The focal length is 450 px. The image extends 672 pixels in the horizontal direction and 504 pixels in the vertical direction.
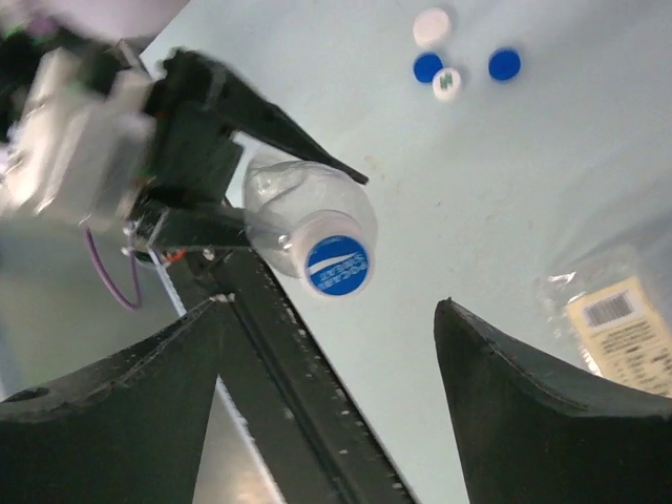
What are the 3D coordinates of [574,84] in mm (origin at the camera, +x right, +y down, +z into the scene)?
(226, -159, 429)

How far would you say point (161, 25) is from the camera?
69.0cm

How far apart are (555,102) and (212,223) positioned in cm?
36.6

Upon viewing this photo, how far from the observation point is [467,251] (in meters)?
0.44

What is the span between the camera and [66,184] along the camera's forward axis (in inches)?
5.52

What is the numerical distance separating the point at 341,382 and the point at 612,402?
427 mm

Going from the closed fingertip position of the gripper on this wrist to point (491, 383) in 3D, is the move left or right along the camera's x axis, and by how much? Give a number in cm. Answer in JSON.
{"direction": "right", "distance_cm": 3.5}

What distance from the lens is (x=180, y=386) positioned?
106 mm

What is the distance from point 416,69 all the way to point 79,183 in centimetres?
42.3

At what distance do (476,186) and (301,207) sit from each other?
293 mm

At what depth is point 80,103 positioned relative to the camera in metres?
0.14

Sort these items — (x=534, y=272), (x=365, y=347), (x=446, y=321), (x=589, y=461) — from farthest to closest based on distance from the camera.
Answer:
(x=365, y=347) > (x=534, y=272) > (x=446, y=321) > (x=589, y=461)

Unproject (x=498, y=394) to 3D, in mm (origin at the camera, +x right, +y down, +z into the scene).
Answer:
(32, 28, 90)

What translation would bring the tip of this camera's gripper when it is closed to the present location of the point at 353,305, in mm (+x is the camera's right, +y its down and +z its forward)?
(21, 38, 332)

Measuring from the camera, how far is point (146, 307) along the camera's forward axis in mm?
585

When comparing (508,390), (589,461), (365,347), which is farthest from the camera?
(365,347)

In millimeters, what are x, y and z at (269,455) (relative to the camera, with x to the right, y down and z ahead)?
(-73, 220, 486)

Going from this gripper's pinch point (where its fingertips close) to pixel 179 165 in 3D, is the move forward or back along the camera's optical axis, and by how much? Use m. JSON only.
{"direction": "forward", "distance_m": 0.062}

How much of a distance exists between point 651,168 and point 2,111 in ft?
1.54

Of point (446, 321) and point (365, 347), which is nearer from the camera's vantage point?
point (446, 321)

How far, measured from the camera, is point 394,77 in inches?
19.76

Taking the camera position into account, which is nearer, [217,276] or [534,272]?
[534,272]

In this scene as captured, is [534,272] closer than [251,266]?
Yes

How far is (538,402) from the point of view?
0.235ft

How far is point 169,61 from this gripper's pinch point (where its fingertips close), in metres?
0.13

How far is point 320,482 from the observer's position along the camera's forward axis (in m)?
0.46

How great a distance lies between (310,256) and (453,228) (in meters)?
0.31
